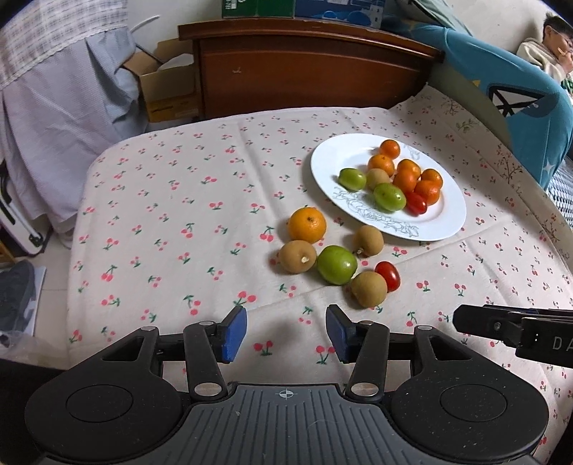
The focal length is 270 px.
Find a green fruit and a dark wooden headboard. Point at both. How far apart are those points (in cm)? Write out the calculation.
Green fruit: at (337, 265), depth ≈ 20.5 cm
Dark wooden headboard: at (253, 63), depth ≈ 37.4 cm
Difference in the image plane ≈ 33.9 cm
Depth difference = 37.4 - 20.5 = 16.9 cm
Distance = sqrt(difference in the image plane^2 + depth difference^2) = sqrt(33.9^2 + 16.9^2) = 37.9 cm
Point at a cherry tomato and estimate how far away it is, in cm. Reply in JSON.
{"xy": [386, 270], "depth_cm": 21.1}
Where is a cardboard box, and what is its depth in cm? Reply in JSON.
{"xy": [168, 91], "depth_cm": 47.6}
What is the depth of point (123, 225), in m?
0.241
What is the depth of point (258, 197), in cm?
27.5
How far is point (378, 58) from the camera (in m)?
0.385
